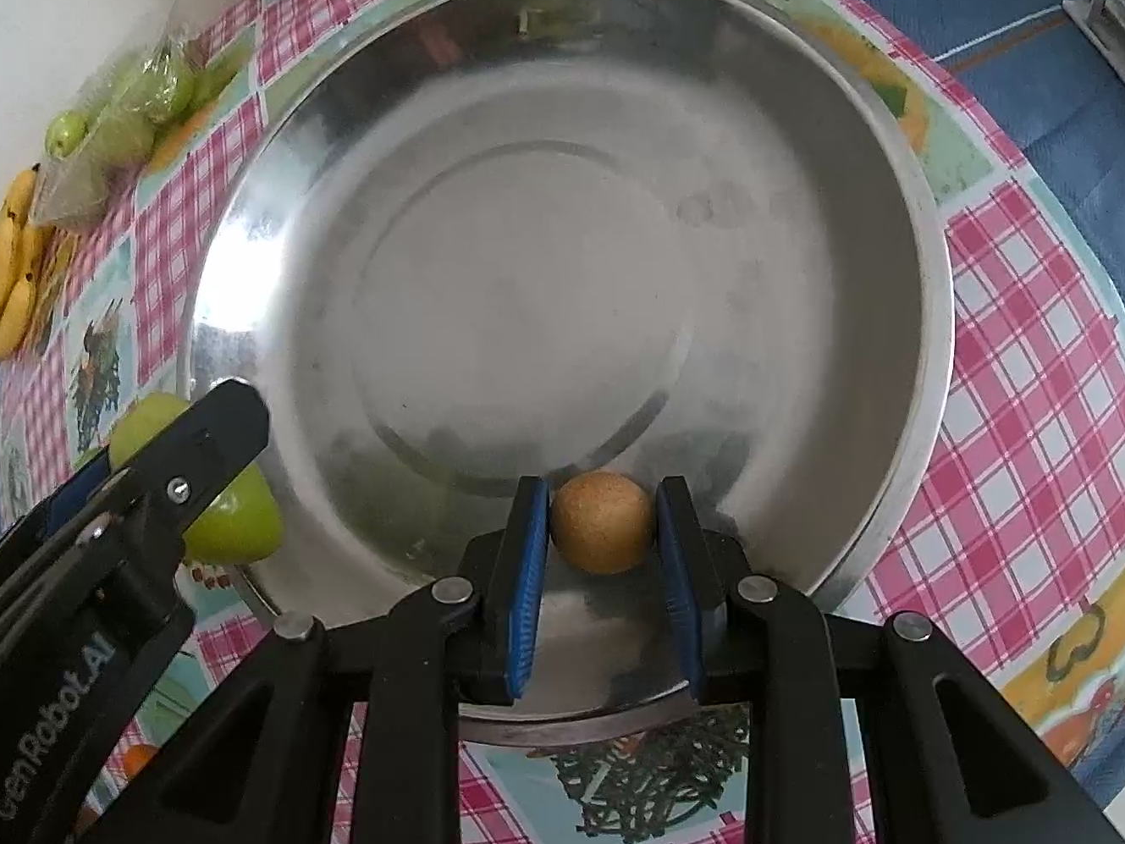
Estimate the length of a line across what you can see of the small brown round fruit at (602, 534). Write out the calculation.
Real size ≈ 2.5 cm
Opposite edges: (602, 469), (602, 576)
Apparent size = 576 - 469 = 107 px
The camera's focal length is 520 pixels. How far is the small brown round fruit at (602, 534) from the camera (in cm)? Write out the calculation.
Distance from the camera = focal length × real size / apparent size = 520 × 2.5 / 107 = 12.1 cm
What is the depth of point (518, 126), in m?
0.168
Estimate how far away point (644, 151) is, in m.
0.156
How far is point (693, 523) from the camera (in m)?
0.099
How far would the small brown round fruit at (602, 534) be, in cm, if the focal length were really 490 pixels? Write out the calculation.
Distance from the camera = focal length × real size / apparent size = 490 × 2.5 / 107 = 11.4 cm
